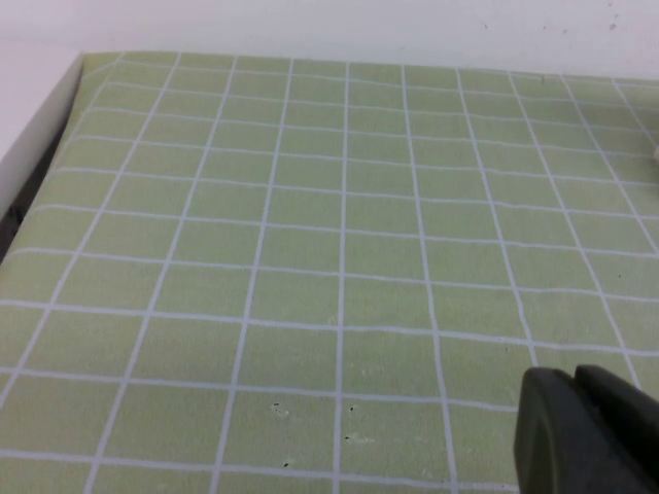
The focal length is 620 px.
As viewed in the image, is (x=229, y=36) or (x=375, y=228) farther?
(x=229, y=36)

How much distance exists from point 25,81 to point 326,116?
244 mm

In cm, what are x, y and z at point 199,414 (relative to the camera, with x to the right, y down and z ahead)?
(-5.6, 7.0, 27.6)

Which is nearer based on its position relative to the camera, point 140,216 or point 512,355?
point 512,355

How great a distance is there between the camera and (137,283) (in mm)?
335

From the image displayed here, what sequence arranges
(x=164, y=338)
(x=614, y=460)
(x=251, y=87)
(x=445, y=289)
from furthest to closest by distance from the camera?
(x=251, y=87)
(x=445, y=289)
(x=164, y=338)
(x=614, y=460)

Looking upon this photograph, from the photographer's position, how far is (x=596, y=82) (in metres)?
0.584

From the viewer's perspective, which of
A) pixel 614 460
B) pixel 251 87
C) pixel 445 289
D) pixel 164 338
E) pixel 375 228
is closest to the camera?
pixel 614 460

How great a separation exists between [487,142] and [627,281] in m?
0.162

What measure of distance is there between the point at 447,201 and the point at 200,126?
0.628 feet

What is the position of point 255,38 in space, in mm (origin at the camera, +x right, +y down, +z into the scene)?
(-64, -198, 571)

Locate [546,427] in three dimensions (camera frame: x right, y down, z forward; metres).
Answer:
(0.032, 0.025, 0.092)

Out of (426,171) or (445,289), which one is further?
(426,171)

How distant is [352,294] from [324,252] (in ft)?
0.124

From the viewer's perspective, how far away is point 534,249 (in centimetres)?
38.5

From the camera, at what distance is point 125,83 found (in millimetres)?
507

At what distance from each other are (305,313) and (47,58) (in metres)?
0.369

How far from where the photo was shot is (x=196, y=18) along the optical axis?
0.557 m

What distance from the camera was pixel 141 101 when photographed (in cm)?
48.8

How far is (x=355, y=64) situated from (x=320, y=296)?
1.016ft

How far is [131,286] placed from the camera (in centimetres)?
33.2

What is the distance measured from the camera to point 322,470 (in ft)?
0.853

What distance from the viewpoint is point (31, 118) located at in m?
0.464
